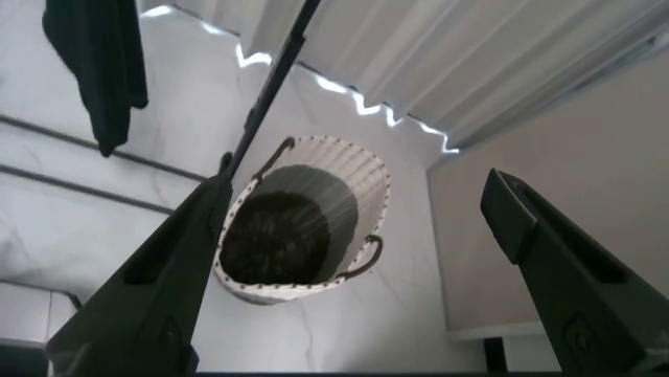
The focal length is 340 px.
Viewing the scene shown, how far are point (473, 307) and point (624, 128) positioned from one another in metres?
0.801

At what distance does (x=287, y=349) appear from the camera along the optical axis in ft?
3.457

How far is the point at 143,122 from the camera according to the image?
1.129 metres

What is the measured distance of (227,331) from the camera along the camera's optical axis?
3.264 feet

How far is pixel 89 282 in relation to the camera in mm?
889

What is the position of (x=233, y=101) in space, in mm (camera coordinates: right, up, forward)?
(-384, 339, 1326)

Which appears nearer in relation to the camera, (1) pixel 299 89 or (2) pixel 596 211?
(2) pixel 596 211

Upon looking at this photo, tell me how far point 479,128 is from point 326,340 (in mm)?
1200

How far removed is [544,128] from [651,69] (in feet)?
1.129

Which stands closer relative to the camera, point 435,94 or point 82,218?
point 82,218

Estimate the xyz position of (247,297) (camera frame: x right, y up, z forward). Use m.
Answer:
(-0.239, -0.312, 0.958)

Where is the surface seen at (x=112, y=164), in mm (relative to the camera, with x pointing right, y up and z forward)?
(-669, 69, 1027)

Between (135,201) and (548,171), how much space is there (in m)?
1.402

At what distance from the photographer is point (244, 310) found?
1038 mm

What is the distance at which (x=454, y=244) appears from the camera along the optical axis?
4.823 ft

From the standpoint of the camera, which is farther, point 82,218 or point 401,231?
point 401,231

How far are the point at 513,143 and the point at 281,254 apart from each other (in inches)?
40.80

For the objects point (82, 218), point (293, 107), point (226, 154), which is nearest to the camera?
point (82, 218)

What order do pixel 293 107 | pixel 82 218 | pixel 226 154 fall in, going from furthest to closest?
pixel 293 107, pixel 226 154, pixel 82 218

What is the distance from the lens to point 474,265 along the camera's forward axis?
4.477 ft

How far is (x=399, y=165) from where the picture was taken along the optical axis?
5.271 ft

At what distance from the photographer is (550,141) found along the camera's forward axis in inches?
50.00

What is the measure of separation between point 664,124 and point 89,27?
1.411 m
